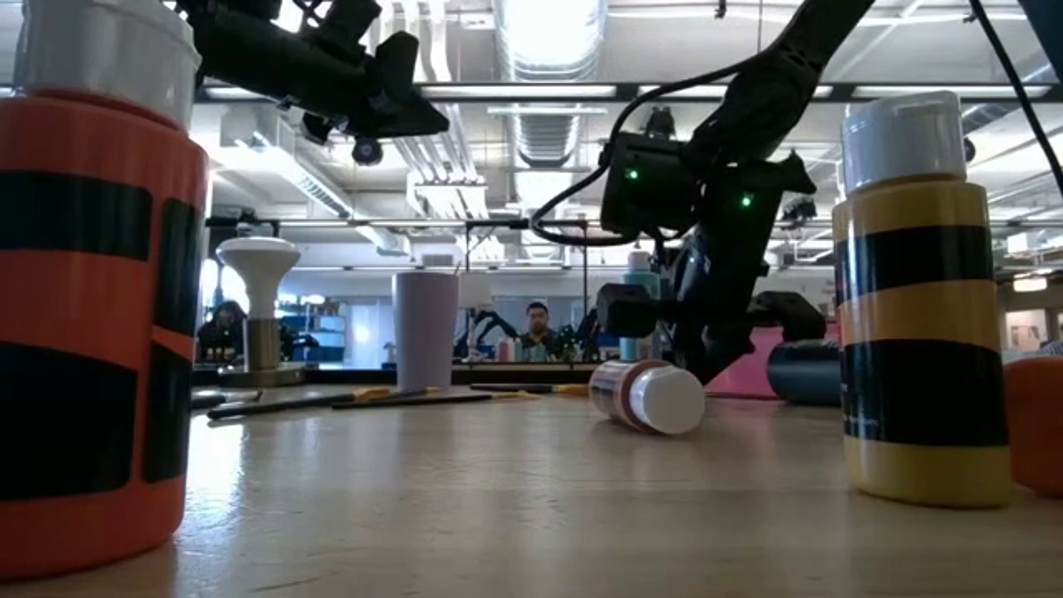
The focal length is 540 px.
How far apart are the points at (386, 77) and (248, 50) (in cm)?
10.3
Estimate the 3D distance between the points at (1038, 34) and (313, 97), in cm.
56.4
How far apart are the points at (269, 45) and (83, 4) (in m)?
0.116
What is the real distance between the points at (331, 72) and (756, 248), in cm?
36.1
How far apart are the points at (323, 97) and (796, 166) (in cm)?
37.0
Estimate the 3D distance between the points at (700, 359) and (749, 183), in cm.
14.6
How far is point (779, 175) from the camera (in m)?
0.384
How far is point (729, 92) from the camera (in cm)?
39.5
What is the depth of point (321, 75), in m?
0.433
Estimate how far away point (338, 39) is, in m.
0.439
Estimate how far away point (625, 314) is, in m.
0.422
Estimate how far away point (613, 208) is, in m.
0.411
